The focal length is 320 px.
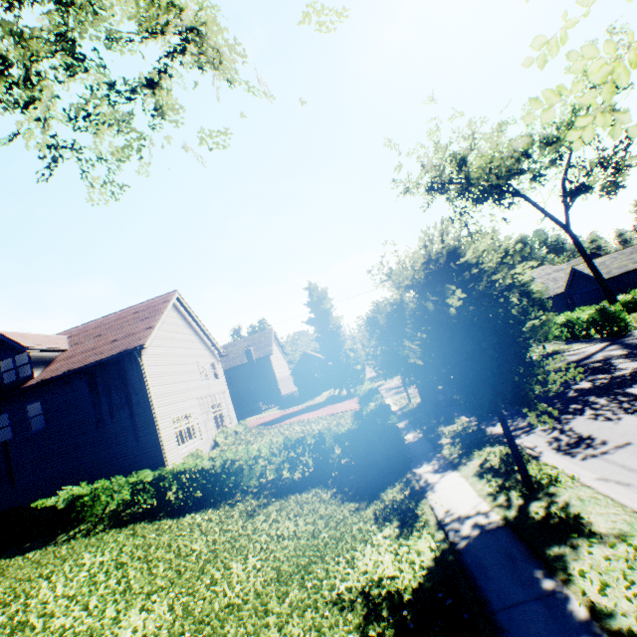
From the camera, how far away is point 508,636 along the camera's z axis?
13.6ft

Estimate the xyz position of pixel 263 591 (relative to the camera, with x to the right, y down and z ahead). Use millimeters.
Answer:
(-1073, 5308, 6188)

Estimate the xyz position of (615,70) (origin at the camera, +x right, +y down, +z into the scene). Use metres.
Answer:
(1.20, -1.00, 1.28)

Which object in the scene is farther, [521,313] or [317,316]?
[317,316]

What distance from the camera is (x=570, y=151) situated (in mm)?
26141

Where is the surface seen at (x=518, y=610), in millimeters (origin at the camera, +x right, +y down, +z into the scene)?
(2793, 4088, 4457)

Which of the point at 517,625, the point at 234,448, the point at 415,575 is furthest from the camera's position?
the point at 234,448

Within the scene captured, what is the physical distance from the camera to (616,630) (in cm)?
379

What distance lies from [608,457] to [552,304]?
41158 mm

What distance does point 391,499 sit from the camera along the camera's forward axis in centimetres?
877

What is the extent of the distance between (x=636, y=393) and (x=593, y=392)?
1.47 metres

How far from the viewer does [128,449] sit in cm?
1670

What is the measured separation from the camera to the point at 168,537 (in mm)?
9586

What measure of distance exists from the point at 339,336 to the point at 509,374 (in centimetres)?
3184

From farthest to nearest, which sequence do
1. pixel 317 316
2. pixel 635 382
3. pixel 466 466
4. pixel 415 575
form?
pixel 317 316
pixel 635 382
pixel 466 466
pixel 415 575

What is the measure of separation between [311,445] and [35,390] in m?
16.4

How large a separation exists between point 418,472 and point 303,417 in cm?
1885

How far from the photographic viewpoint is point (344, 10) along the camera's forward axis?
4734 mm

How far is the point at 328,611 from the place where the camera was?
541 centimetres

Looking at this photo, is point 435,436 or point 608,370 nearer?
point 435,436

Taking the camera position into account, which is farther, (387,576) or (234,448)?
(234,448)

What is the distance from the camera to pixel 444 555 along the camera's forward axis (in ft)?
19.8

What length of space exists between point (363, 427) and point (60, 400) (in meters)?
16.8
